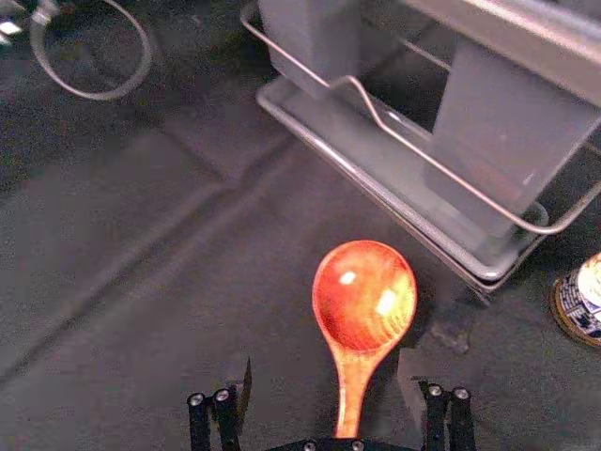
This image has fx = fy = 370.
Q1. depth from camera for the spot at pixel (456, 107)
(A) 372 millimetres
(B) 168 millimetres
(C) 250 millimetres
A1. (B)

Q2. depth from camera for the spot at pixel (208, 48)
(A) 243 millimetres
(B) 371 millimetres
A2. (B)

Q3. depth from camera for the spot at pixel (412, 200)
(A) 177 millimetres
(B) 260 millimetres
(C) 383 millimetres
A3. (B)

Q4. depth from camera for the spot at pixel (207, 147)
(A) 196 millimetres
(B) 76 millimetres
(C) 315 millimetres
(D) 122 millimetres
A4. (C)

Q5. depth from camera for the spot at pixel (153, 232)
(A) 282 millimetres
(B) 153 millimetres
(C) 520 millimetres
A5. (A)

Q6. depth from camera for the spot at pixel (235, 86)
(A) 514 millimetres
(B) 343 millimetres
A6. (B)

